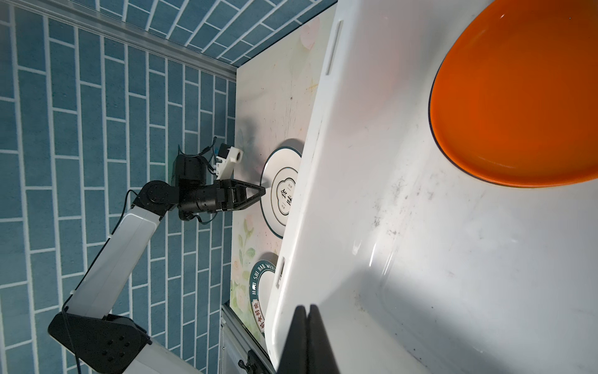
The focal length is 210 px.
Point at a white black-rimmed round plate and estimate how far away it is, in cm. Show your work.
Position in the image: (281, 168)
Edge pixels: (269, 227), (285, 146)
Size in pixels = √((285 − 269)² + (227 − 146)²) = 83 px
True size ≈ 18.4 cm
Distance = focal length × true size ÷ size in pixels = 210 × 18.4 ÷ 83 = 46.6 cm
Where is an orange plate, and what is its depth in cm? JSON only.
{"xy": [514, 99], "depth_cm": 18.2}
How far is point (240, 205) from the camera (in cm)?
45.6
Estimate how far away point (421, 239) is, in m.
0.257
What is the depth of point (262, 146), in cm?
52.9
